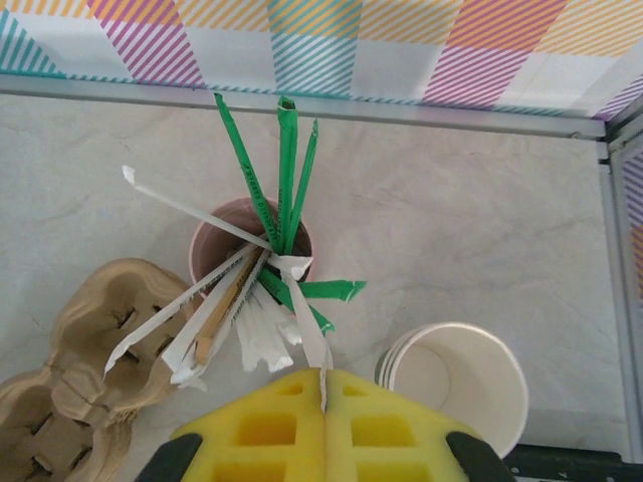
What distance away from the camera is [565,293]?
41.1 cm

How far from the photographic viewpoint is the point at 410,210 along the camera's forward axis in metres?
0.431

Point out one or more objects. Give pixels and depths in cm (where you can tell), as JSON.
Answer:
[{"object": "pink pot", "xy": [205, 241], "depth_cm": 31.6}, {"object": "white stick", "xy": [304, 317]}]

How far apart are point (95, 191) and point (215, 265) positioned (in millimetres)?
195

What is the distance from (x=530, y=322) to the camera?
402 millimetres

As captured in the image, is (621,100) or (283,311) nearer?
(283,311)

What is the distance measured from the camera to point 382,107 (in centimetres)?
47.8

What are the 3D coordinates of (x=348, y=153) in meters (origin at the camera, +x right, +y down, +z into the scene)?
(0.035, -0.101, 0.447)

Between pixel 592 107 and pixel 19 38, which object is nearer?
pixel 19 38

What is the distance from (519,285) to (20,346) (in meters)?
0.510

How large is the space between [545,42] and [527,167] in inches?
5.09

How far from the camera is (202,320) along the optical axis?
0.240m

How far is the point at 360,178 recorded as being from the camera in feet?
1.440

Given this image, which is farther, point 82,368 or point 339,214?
point 339,214

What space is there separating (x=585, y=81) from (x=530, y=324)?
27.1cm

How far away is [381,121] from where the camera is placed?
0.472 meters

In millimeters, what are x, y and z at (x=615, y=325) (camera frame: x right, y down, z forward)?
(309, 86, 404)

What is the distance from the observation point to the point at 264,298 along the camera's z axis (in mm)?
283
